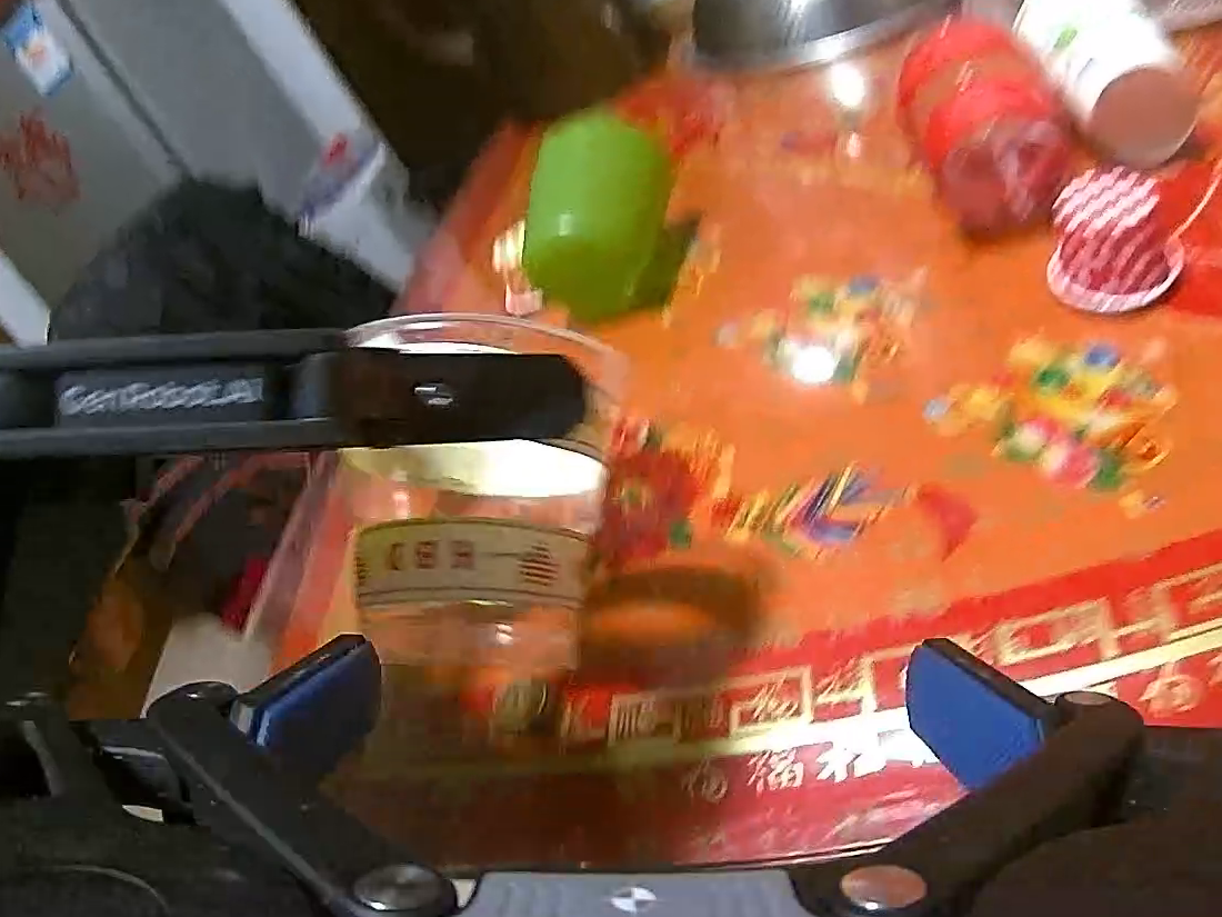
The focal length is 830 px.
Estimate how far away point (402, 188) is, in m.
1.354
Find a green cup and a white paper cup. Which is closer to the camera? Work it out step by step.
Green cup: at (602, 175), depth ≈ 36.5 cm
White paper cup: at (1084, 23), depth ≈ 27.5 cm
Depths: 27.5 < 36.5
Answer: white paper cup
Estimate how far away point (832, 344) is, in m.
0.305
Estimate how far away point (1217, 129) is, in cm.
28.5
